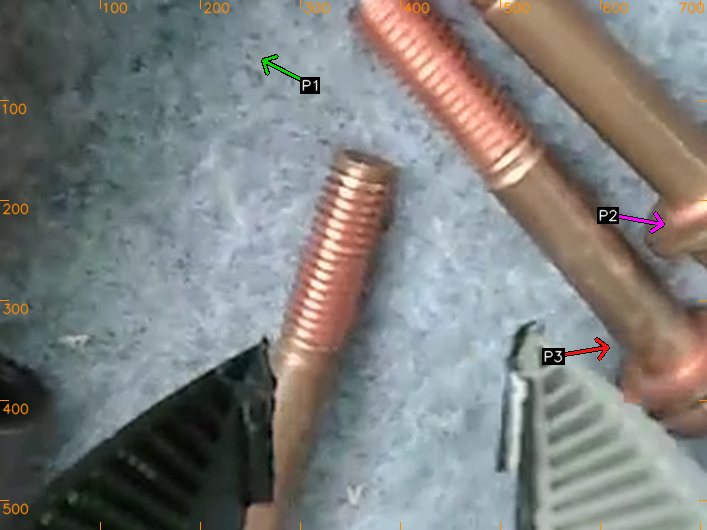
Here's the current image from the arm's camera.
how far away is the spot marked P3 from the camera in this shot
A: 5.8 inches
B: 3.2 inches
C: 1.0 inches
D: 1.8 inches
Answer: A
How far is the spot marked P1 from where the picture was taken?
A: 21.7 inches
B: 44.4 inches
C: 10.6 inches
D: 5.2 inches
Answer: D
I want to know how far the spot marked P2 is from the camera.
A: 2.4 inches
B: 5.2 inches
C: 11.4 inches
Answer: B
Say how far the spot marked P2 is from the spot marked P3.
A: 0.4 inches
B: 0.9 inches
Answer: B
